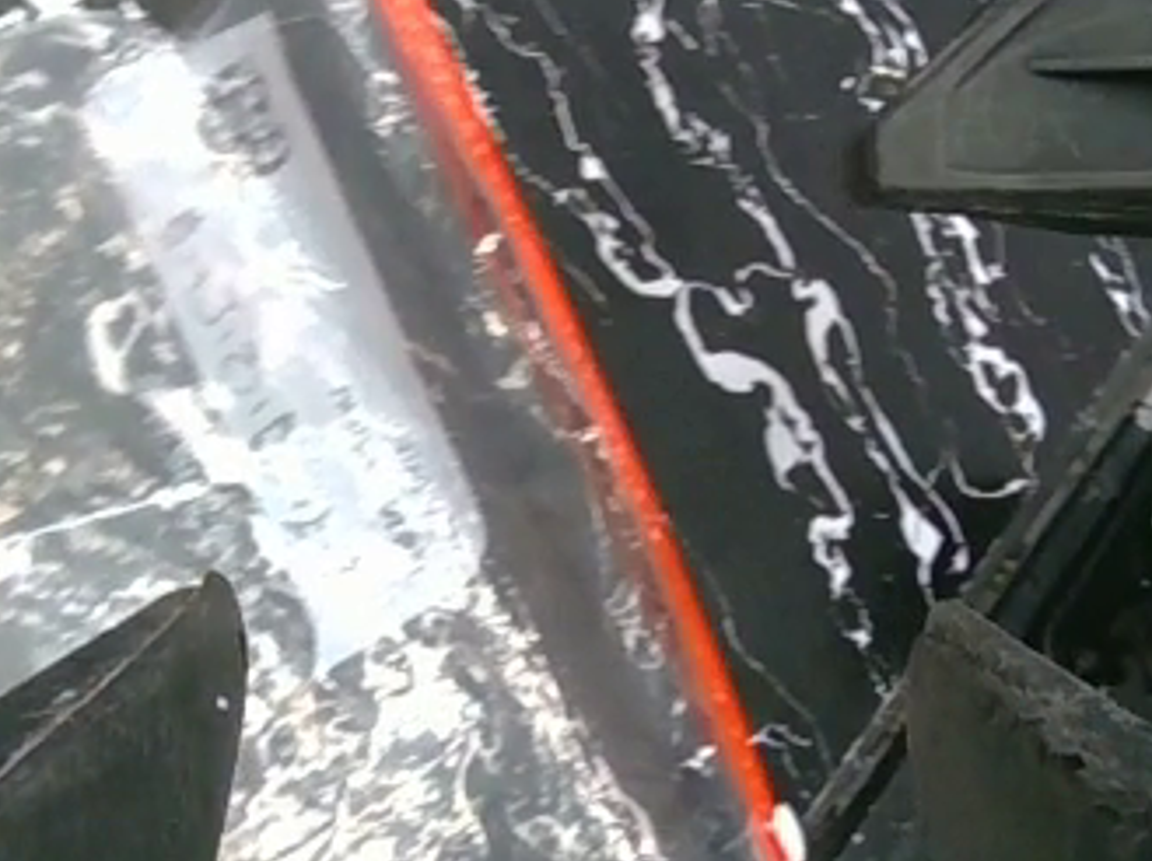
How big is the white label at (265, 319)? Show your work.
Real size ≈ 13.8 cm
Endpoints: (157, 58), (394, 630)
Size in pixels = √((394 - 157)² + (630 - 58)²) = 619 px
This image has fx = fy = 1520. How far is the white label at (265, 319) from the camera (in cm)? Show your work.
Depth = focal length · real size / size in pixels = 1520 · 13.8 / 619 = 33.9 cm
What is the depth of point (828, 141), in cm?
48.2
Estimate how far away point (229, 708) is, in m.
0.149
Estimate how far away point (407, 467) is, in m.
0.355
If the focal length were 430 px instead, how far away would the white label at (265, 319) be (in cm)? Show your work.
Depth = focal length · real size / size in pixels = 430 · 13.8 / 619 = 9.6 cm
